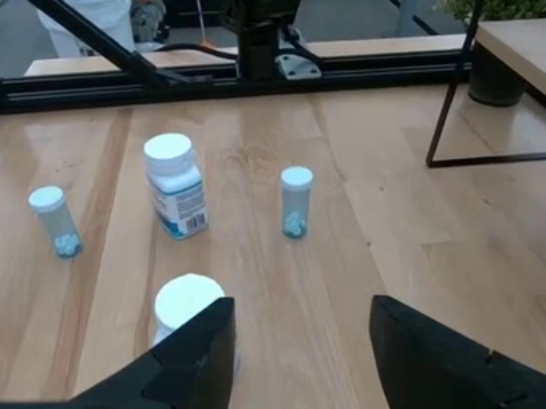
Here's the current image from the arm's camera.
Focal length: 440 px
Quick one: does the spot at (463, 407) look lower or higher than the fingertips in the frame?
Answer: Lower.
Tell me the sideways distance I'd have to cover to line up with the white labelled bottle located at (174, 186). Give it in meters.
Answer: 0.082 meters to the left.
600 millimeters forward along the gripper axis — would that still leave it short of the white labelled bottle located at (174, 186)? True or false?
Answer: False.
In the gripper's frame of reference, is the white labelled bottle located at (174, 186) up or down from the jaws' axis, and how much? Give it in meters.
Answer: 0.029 meters down.
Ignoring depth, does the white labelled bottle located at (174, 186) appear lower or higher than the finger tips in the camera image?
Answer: Higher.
